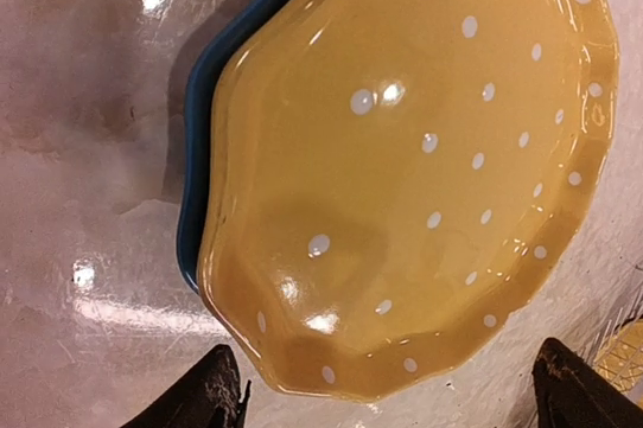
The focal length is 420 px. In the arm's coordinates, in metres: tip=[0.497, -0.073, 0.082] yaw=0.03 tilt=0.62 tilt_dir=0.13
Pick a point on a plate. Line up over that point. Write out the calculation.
Plate: pixel (412, 122)
Spot straight below the gripper: (302, 276)
Error right in the picture ≈ 0.041 m
Error up in the picture ≈ 0.043 m
Picture right, in the arm's axes = (cos(yaw), sin(yaw)) = (cos(0.03), sin(0.03)) = (1.000, 0.030)
Picture up, in the arm's axes = (-sin(yaw), cos(yaw)) = (-0.030, 1.000)
Move = error right · picture right + error up · picture up = 0.041 · (1.000, 0.030) + 0.043 · (-0.030, 1.000) = (0.040, 0.044) m
New position = tip + move = (0.497, -0.073) + (0.040, 0.044) = (0.537, -0.029) m
Distance to move = √(0.040² + 0.044²) = 0.059 m
Already lined up (within 0.02 m)? 0.059 ≥ 0.02, so no
